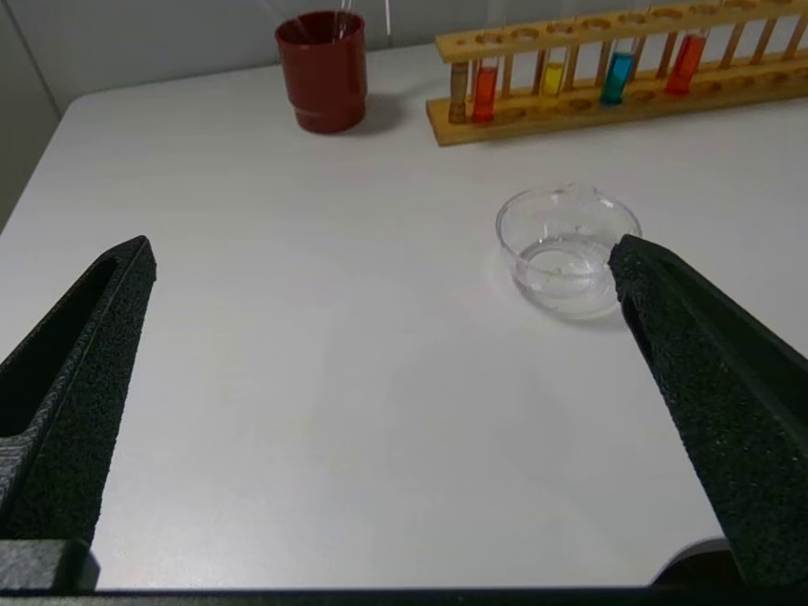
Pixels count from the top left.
Operator: A hand reaching in from which edge of the photo is more likely to knock the orange-red liquid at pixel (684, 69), right or left? Answer in JSON.
Robot: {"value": "right"}
Operator: Someone named the side of the orange-red liquid that the dark red cup is on and got it wrong. Which side did they name, left or right? Answer in JSON.
Robot: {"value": "right"}
